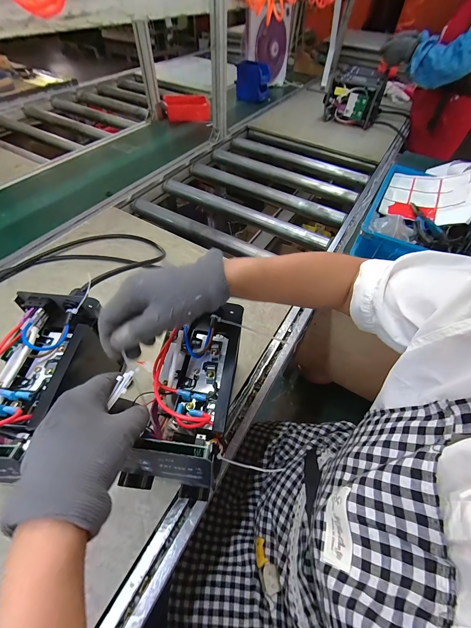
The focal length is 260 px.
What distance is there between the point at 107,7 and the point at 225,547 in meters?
1.18

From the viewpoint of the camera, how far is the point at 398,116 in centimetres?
133.8

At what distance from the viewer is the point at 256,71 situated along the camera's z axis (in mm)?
1227

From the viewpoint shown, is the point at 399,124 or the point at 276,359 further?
the point at 399,124

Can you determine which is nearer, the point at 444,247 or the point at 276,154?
the point at 444,247

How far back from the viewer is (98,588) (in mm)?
306

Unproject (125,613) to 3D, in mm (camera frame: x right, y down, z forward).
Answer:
(-129, 353, 301)

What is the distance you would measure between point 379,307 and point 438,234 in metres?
0.44

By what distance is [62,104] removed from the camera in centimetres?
126.1

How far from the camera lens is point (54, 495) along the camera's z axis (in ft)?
0.50

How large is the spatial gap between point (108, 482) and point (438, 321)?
315 millimetres

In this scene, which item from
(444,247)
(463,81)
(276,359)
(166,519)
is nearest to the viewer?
(166,519)

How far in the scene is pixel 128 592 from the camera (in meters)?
0.31

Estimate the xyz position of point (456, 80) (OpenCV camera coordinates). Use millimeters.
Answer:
(881, -932, 1021)

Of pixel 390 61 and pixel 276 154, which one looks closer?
pixel 276 154

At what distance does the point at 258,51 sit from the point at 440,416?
1767 mm

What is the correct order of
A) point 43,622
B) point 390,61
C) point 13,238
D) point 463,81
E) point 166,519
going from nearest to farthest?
point 43,622 < point 166,519 < point 13,238 < point 463,81 < point 390,61

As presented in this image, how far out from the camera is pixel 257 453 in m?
0.55

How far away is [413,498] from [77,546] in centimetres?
24.9

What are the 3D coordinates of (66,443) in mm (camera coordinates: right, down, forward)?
(-119, 91, 180)

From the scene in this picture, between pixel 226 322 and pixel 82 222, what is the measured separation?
0.60 metres

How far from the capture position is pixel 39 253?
0.61 m

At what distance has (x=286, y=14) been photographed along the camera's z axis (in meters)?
1.32
